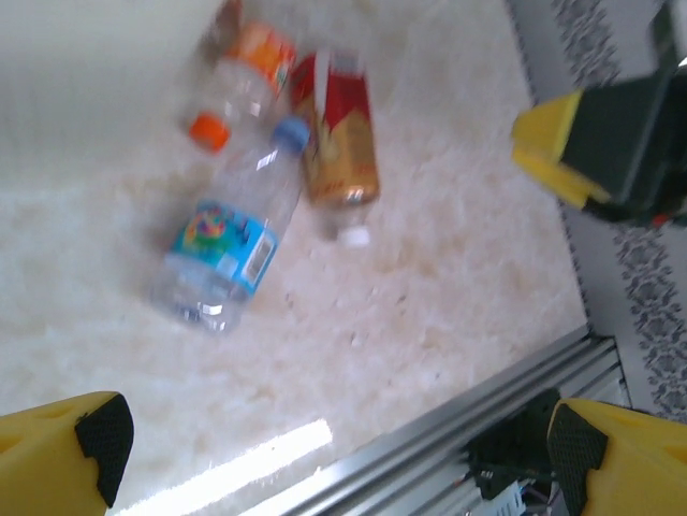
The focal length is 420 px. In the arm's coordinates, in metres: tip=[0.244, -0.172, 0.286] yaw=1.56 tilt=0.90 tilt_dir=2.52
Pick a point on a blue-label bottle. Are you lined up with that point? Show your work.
Blue-label bottle: at (220, 242)
Going straight down, the gripper lands at: (125, 379)
Error right in the image: about 0.039 m
Error up in the image: about 0.093 m
Image right, in the arm's axes = (cos(yaw), sin(yaw)) = (cos(1.56), sin(1.56)) = (0.011, 1.000)
Image up, in the arm's axes = (-sin(yaw), cos(yaw)) = (-1.000, 0.011)
Move = error right * image right + error up * image up = 0.039 * (0.011, 1.000) + 0.093 * (-1.000, 0.011) = (-0.093, 0.040) m
New position = tip + move = (0.244, -0.172) + (-0.093, 0.040) = (0.151, -0.132) m
Length of the move = sqrt((-0.093)^2 + 0.040^2) = 0.101 m
Lined up (within 0.02 m)? 0.101 >= 0.02, so no
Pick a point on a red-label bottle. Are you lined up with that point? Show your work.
Red-label bottle: at (338, 140)
Going straight down, the gripper lands at: (125, 379)
Error right in the image: about 0.140 m
Error up in the image: about 0.207 m
Image right, in the arm's axes = (cos(yaw), sin(yaw)) = (cos(1.56), sin(1.56)) = (0.011, 1.000)
Image up, in the arm's axes = (-sin(yaw), cos(yaw)) = (-1.000, 0.011)
Move = error right * image right + error up * image up = 0.140 * (0.011, 1.000) + 0.207 * (-1.000, 0.011) = (-0.205, 0.142) m
New position = tip + move = (0.244, -0.172) + (-0.205, 0.142) = (0.039, -0.030) m
Length of the move = sqrt((-0.205)^2 + 0.142^2) = 0.249 m
Lined up (within 0.02 m)? 0.249 >= 0.02, so no
